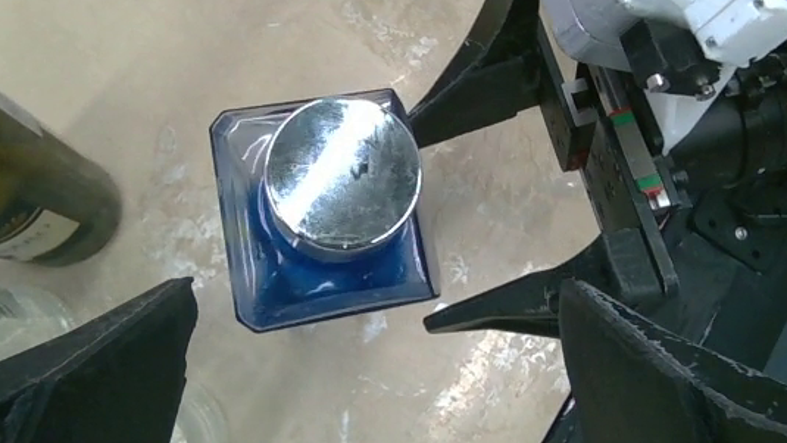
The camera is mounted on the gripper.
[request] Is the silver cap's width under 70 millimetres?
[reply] yep
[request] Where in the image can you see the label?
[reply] 36,236
